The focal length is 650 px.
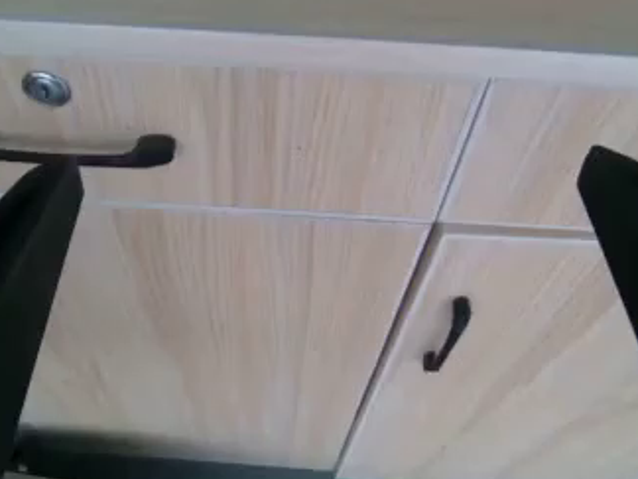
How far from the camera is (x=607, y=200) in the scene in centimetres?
11.5

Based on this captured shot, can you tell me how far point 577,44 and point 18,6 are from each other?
0.859 feet

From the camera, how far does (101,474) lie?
40.07 inches

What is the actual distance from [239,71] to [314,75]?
36 millimetres

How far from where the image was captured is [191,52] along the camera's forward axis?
0.295 metres

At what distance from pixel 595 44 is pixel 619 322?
1.034 feet

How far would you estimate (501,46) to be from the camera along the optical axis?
0.302 m

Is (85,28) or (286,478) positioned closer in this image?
(85,28)

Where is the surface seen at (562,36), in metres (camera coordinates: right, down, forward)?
(0.117, -0.098, 0.309)

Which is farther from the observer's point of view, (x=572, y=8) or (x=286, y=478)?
(x=286, y=478)

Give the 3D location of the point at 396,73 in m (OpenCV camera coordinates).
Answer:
(0.037, -0.081, 0.311)

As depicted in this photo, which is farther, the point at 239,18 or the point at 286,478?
the point at 286,478

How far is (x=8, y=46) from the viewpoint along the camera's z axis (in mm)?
290

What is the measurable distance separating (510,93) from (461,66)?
0.109 ft

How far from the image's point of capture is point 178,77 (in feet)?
1.012

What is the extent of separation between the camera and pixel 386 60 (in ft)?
0.996

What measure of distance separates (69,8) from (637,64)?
26.7 centimetres

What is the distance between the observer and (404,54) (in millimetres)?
301

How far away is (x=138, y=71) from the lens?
0.304 meters

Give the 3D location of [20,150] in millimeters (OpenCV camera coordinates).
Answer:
(-167, -49, 347)

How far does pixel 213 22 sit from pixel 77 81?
0.079 m
